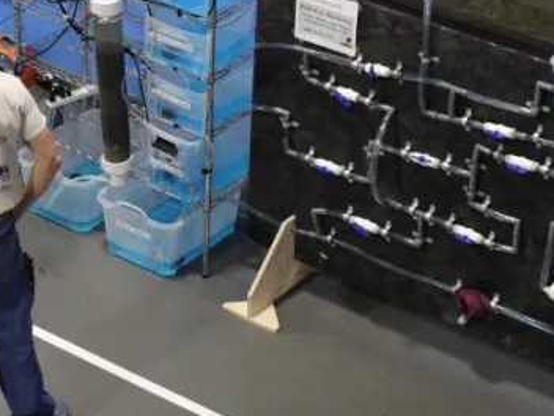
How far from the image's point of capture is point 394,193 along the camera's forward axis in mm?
5481

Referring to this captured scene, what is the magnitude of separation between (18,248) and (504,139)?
1718 millimetres

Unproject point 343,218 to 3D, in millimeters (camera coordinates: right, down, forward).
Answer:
(258, 39, 5656)

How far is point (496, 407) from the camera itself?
5.38 m

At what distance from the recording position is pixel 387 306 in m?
5.87

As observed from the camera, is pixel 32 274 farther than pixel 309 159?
No

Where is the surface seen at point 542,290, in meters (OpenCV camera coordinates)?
(0.94, 0.29, 5.27)

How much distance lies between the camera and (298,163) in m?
5.70

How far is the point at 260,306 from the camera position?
227 inches

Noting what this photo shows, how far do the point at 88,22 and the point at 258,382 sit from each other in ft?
5.81

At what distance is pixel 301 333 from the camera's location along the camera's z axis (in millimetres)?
5694

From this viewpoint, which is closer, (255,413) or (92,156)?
(255,413)

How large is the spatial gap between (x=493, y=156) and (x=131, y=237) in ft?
5.34

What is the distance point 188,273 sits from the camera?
6.03m

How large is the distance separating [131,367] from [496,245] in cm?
142

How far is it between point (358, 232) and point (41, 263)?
53.1 inches

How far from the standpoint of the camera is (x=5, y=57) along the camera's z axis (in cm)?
632

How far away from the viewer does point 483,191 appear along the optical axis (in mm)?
5247

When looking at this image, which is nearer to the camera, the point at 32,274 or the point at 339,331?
the point at 32,274

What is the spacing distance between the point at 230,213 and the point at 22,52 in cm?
113

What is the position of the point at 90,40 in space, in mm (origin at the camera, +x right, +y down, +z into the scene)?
(-806, -725, 6277)
